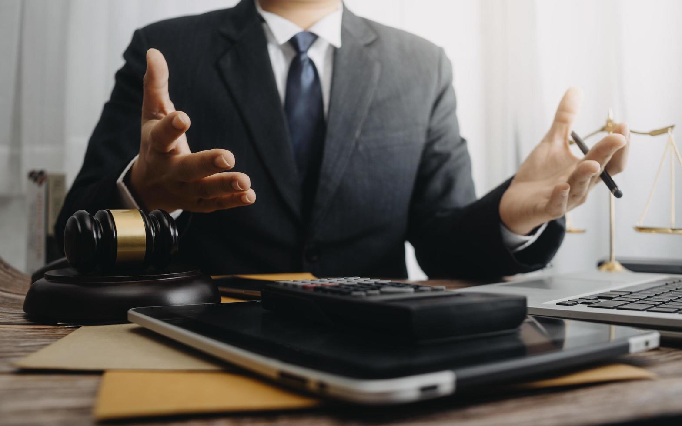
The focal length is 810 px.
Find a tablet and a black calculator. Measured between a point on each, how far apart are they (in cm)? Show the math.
Tablet: at (386, 358), depth: about 39.3 cm
Black calculator: at (396, 307), depth: about 42.5 cm
Gap across the image: about 2.2 cm
Depth gap = 42.5 - 39.3 = 3.2 cm
Straight-line distance = sqrt(gap across the image^2 + depth gap^2) = sqrt(2.2^2 + 3.2^2) = 3.9 cm
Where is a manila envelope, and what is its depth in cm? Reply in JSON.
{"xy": [261, 392], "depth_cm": 39.3}
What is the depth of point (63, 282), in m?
0.57
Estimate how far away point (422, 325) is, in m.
0.42
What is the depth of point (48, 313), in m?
0.57
